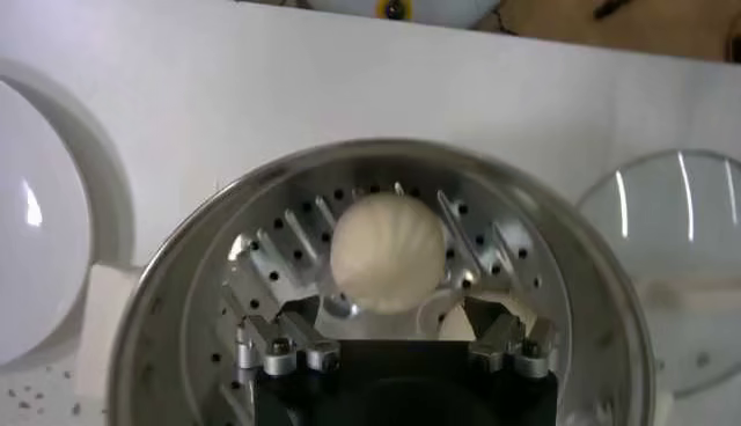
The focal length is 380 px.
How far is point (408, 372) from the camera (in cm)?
14.7
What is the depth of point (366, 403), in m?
0.13
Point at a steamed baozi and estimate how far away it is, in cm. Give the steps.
Position in the image: (388, 251)
Edges: (388, 191), (388, 314)
Size in pixels = 314 - 191 = 123 px
Real size: about 7.7 cm
Distance = focal length * real size / size in pixels = 380 * 7.7 / 123 = 23.8 cm
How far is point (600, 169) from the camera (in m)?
0.41
